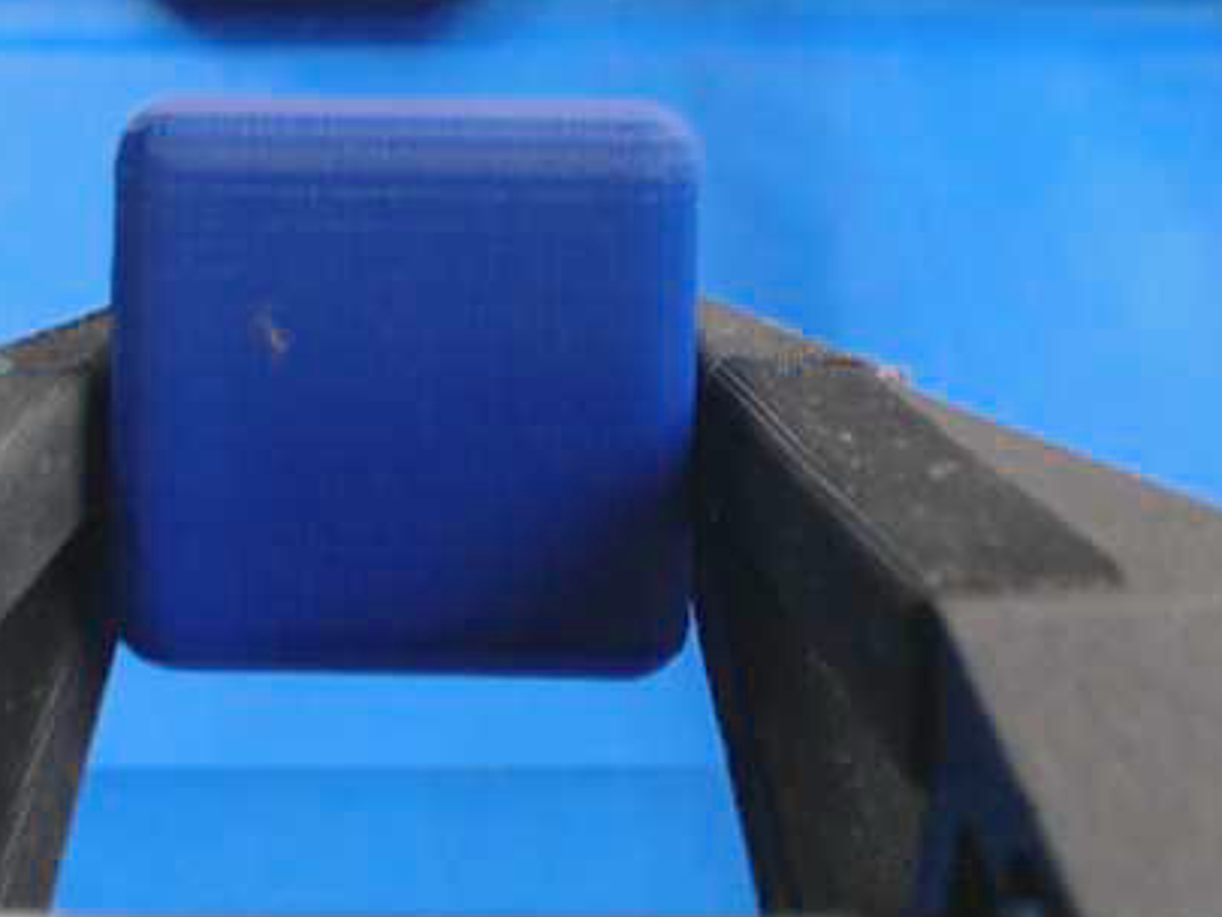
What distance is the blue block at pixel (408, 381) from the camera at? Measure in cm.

13.8 centimeters.

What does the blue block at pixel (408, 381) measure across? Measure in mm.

42 millimeters.

